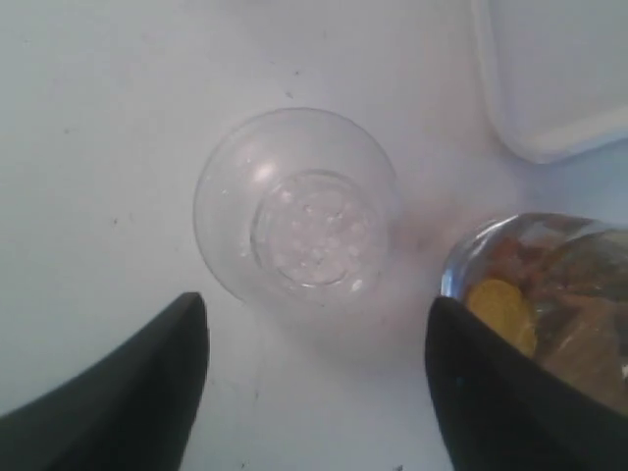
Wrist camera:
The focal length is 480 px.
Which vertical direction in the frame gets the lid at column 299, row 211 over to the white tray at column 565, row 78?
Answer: Up.
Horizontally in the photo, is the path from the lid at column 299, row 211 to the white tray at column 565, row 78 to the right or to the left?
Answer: Right.
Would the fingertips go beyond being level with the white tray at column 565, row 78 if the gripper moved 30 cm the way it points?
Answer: Yep.
